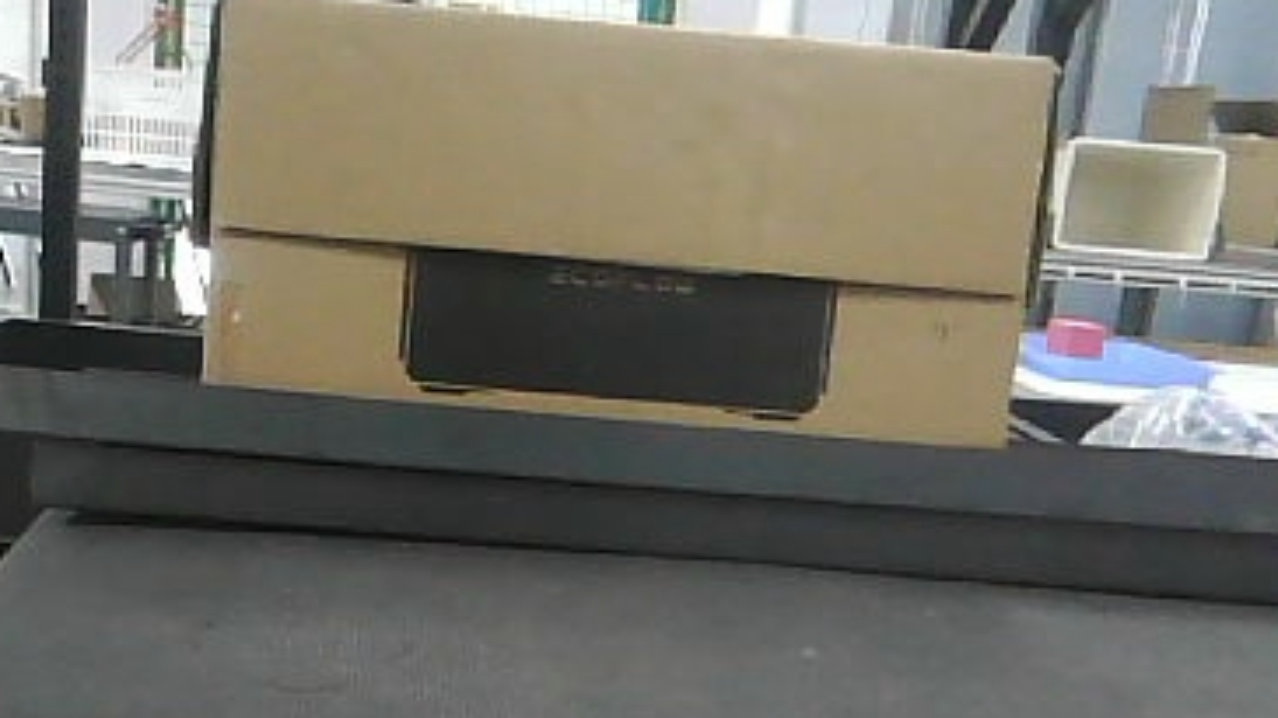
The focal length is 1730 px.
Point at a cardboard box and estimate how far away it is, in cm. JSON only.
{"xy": [467, 208], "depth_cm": 94.7}
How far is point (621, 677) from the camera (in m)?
0.766
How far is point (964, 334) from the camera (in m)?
0.967
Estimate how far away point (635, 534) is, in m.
0.974
